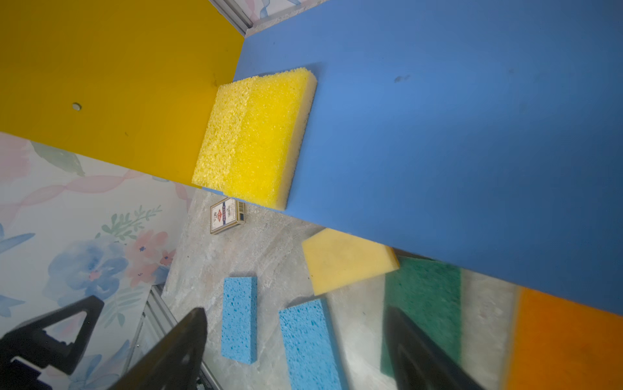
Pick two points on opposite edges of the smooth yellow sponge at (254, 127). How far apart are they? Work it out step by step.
True size ~ 11.4 cm
Endpoints: (237, 197), (268, 75)
Apparent size = sqrt((268 - 237)**2 + (197 - 75)**2) = 126 px
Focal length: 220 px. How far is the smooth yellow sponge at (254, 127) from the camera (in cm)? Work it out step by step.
Distance from the camera = focal length * true size / apparent size = 220 * 11.4 / 126 = 19.9 cm
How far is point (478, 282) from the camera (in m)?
0.214
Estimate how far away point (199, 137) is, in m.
0.268
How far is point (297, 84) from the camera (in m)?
0.183
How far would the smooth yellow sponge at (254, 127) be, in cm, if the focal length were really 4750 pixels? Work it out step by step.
Distance from the camera = focal length * true size / apparent size = 4750 * 11.4 / 126 = 429.8 cm
